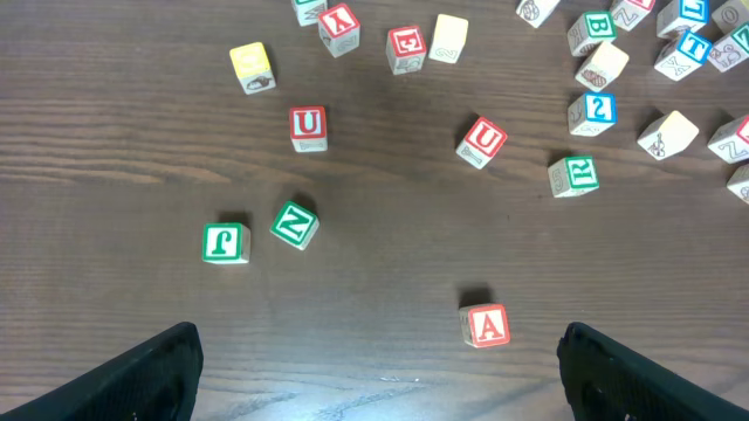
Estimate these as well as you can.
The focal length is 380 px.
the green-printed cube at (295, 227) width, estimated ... 3.3 centimeters
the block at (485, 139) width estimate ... 3.0 centimeters
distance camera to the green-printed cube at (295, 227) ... 31.0 centimeters
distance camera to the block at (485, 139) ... 33.8 centimeters
